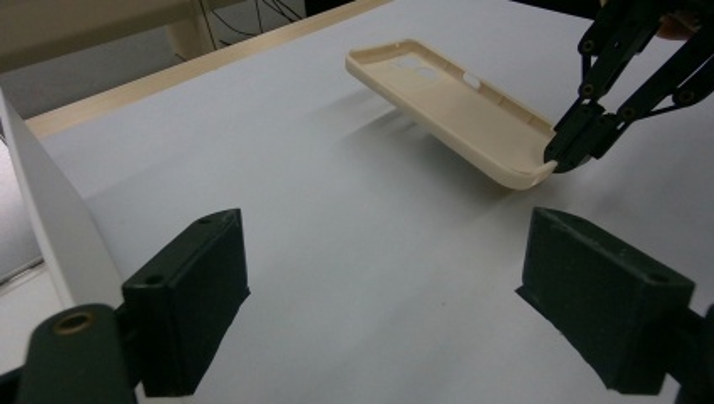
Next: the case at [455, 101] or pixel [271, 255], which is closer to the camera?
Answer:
pixel [271, 255]
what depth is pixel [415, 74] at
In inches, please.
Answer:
11.8
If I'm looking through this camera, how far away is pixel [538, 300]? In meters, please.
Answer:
0.093
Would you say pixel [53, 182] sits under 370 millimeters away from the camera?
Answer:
Yes
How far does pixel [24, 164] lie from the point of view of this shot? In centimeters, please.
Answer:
15.1
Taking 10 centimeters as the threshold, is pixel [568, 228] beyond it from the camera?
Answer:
No
